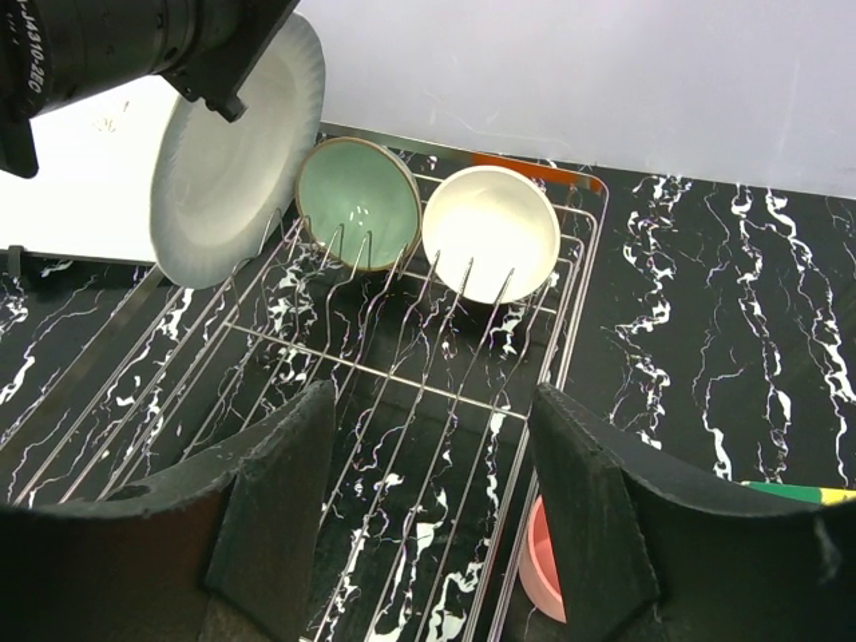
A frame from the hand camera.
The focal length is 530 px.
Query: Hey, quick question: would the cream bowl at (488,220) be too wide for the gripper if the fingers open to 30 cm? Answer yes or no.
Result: No
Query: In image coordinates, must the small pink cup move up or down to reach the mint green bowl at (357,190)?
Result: Up
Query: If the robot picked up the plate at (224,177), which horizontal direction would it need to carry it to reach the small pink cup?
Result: Right
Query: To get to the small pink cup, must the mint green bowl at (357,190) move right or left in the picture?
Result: Right
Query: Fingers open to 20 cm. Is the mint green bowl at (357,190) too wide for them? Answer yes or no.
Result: No
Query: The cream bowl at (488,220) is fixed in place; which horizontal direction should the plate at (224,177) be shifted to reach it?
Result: Right
